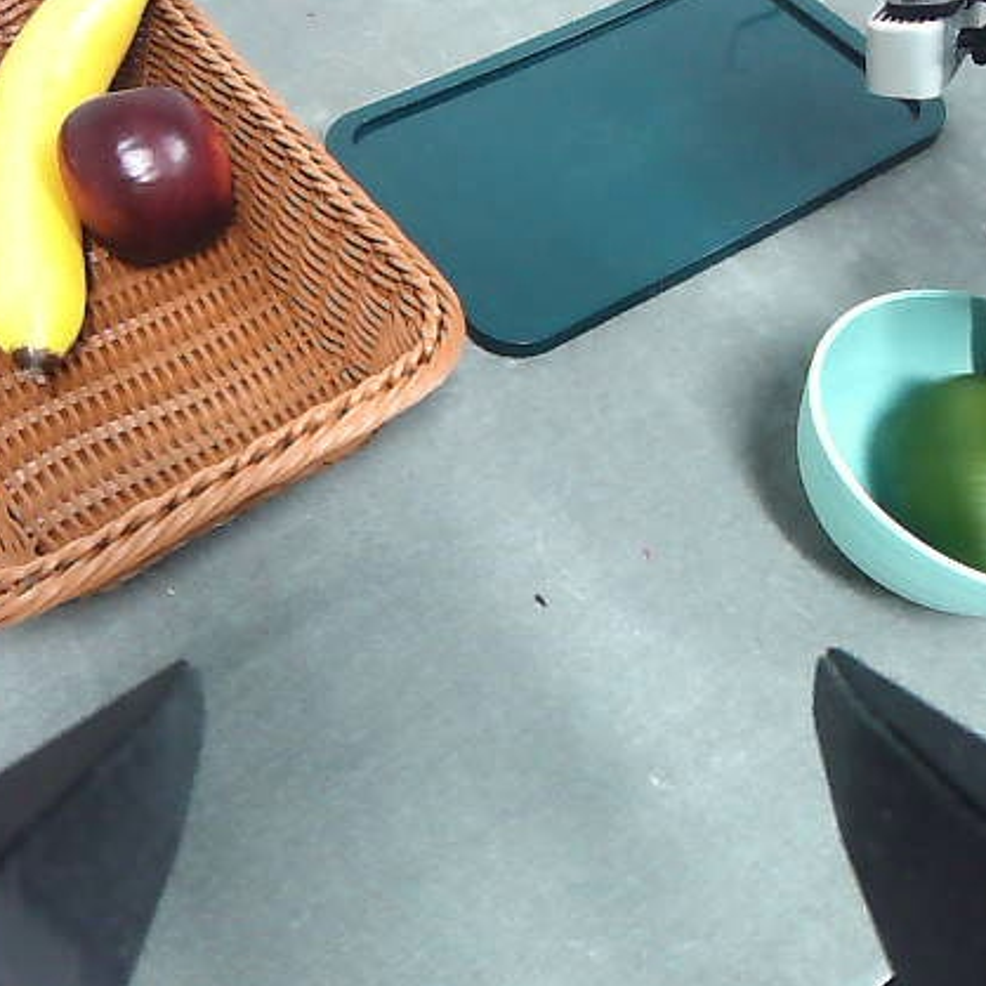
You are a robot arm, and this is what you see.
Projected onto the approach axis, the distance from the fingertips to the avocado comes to 0.22m.
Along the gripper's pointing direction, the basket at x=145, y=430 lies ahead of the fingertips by 0.27m.
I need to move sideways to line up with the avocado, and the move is 0.15m to the right.
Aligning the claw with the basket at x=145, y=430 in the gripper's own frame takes 0.14m to the left and 0.07m down.
